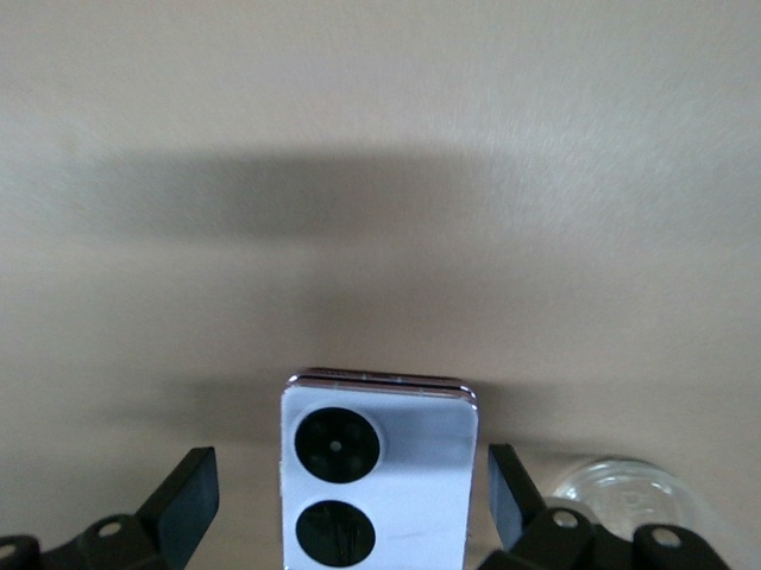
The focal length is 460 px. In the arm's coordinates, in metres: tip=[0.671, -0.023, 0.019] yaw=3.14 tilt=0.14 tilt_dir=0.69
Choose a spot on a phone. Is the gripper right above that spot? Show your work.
Phone: pixel (378, 445)
Spot straight below the gripper: (358, 436)
Gap right in the picture: about 0.008 m
Gap up in the picture: about -0.004 m
Picture right, in the arm's axes = (cos(yaw), sin(yaw)) = (cos(3.14), sin(3.14)) = (-1.000, 0.002)
Picture up, in the arm's axes = (-sin(yaw), cos(yaw)) = (-0.002, -1.000)
Move = gap right * picture right + gap up * picture up = 0.008 * (-1.000, 0.002) + (-0.004) * (-0.002, -1.000) = (-0.008, 0.004) m
Goal = tip + move = (0.671, -0.023) + (-0.008, 0.004) = (0.663, -0.019) m
Distance to move = sqrt((-0.008)^2 + 0.004^2) = 0.009 m
Lined up (within 0.02 m)? 0.009 < 0.02, so yes
